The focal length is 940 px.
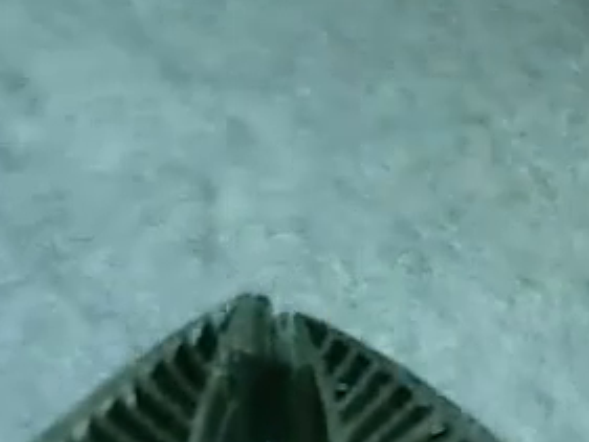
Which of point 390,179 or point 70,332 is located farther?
point 390,179

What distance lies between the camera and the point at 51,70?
0.920 feet

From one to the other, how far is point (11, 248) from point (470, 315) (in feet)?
0.432

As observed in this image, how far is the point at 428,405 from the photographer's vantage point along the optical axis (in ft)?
0.348

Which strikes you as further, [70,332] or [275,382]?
[70,332]

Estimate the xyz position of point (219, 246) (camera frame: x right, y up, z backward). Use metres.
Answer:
(-0.022, -0.007, -0.275)

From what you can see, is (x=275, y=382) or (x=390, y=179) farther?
(x=390, y=179)

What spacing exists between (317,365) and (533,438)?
0.593 feet

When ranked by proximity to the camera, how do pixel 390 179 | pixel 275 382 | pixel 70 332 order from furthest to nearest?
pixel 390 179, pixel 70 332, pixel 275 382

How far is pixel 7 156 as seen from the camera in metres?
0.270

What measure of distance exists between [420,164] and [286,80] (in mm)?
50

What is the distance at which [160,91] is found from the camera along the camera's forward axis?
0.939ft

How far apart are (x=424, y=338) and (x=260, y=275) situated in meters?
0.051

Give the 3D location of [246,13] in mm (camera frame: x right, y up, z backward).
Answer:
(-16, 67, -301)

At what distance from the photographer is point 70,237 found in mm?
267

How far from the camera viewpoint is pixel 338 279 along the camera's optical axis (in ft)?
0.913

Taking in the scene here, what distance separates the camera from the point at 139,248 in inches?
10.61

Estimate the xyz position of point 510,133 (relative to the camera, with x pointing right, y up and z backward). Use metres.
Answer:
(0.071, 0.029, -0.305)

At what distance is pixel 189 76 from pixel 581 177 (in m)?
0.130

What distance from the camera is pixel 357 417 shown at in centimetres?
10.4

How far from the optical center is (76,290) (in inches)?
10.34

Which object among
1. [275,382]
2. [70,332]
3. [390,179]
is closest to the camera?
[275,382]

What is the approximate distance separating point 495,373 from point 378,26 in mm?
118
